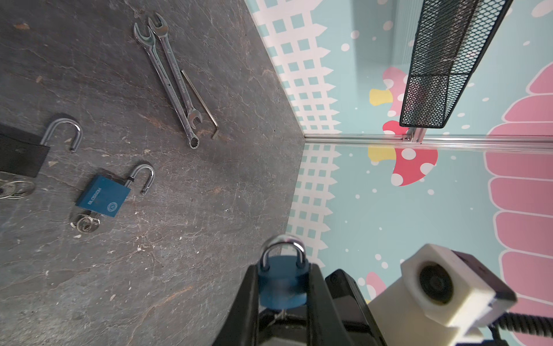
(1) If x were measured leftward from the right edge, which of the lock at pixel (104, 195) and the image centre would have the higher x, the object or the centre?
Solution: the object
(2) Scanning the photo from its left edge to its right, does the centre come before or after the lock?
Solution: after
